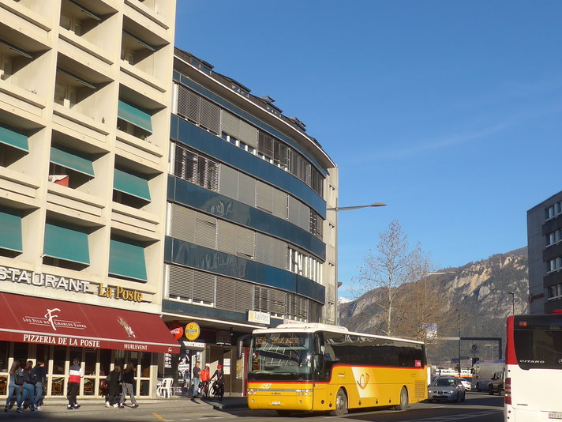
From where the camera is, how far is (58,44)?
109ft

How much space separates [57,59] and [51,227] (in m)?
6.86

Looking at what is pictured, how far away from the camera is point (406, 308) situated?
66448 mm

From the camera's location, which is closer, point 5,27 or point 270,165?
point 5,27

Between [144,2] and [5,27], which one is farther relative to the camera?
[144,2]

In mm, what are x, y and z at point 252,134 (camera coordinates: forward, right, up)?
(46865, -1642, 4307)

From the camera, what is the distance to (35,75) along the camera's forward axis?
108ft

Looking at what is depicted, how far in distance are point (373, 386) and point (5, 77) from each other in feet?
62.3

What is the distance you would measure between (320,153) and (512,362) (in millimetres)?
40195

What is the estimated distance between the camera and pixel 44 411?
1076 inches

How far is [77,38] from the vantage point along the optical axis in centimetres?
3453

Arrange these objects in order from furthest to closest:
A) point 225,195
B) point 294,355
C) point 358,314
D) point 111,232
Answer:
point 358,314, point 225,195, point 111,232, point 294,355

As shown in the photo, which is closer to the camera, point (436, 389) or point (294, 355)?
point (294, 355)

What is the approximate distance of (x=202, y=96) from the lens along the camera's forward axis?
4266cm

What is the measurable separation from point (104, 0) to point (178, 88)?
6.40 metres

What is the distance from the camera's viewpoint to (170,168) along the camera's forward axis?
39769 mm

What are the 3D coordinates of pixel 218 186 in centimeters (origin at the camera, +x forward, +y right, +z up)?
(4323, -330, 125)

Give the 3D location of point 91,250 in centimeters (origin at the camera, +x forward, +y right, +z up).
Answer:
(3493, -810, -167)

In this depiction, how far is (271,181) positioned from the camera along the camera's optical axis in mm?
48006

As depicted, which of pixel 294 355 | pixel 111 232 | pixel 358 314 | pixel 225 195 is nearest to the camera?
pixel 294 355

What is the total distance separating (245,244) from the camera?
4460 centimetres

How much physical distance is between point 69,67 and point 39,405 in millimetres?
14656

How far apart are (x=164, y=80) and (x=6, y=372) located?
16382mm
